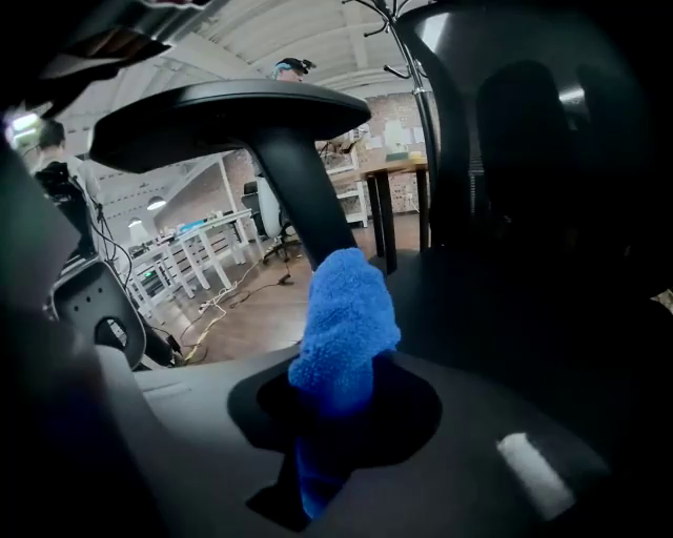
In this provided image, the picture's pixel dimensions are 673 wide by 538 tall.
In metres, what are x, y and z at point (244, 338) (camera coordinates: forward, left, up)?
(0.843, 0.578, -0.442)

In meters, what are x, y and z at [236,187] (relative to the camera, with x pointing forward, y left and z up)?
(3.112, 2.399, 1.855)

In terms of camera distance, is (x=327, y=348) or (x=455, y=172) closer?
(x=327, y=348)

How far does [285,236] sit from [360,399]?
7.155ft

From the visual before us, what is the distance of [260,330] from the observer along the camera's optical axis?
891 mm

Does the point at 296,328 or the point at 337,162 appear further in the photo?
the point at 337,162

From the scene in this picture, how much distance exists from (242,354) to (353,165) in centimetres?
257.6

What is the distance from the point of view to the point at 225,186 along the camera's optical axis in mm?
3031

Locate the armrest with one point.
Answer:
[227,122]

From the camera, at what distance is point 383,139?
2229mm

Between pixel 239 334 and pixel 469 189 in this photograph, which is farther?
pixel 239 334

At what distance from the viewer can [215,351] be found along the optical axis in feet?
2.526

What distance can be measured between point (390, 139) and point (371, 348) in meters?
1.310

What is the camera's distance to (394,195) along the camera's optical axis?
8.441 ft

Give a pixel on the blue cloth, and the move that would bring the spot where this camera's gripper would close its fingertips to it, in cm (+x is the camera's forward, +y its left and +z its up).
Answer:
(342, 326), offset (-3.4, -0.9, 2.5)

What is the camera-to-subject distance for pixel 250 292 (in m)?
1.342

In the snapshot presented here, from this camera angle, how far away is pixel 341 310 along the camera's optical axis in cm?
7.6

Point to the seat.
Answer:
[506,314]

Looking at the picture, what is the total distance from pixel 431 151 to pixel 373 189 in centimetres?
75.5

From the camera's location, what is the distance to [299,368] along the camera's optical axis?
0.219 ft
